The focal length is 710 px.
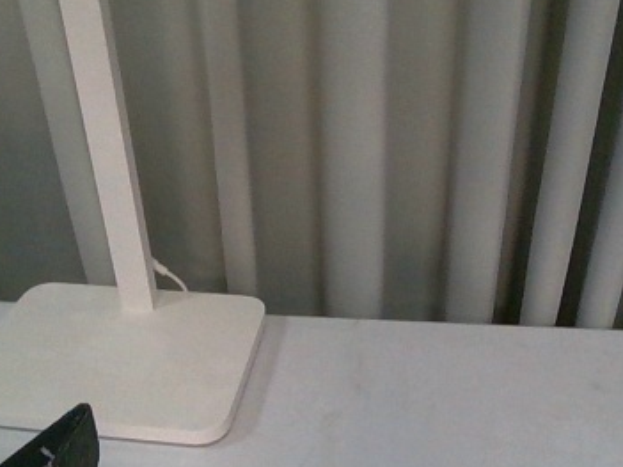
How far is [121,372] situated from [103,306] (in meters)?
0.096

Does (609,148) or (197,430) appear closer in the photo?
(197,430)

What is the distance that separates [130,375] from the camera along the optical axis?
497 mm

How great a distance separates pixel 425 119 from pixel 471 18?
8.3cm

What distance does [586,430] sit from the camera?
0.462m

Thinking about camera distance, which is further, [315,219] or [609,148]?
[315,219]

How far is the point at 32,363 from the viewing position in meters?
0.513

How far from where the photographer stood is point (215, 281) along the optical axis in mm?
638

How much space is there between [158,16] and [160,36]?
0.014 meters

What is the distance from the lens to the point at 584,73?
1.594ft

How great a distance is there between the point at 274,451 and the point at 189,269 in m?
0.234

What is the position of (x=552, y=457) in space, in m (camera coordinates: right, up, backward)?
(0.153, -0.142, -0.440)

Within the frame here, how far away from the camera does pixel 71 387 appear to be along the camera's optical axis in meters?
0.486

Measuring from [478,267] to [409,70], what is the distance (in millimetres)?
167

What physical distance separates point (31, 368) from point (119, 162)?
0.167m

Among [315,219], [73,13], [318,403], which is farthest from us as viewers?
[315,219]

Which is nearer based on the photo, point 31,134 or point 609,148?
point 609,148

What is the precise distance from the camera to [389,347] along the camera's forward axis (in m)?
0.549

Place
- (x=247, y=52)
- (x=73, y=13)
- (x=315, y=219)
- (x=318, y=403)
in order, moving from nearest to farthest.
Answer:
(x=73, y=13) → (x=318, y=403) → (x=247, y=52) → (x=315, y=219)

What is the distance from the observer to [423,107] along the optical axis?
21.39 inches

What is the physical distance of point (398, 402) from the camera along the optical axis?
0.489 meters

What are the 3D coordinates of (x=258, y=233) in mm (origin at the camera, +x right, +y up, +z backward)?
(-46, 0, -606)

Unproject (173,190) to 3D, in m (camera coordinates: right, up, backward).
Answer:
(-0.117, 0.036, -0.602)
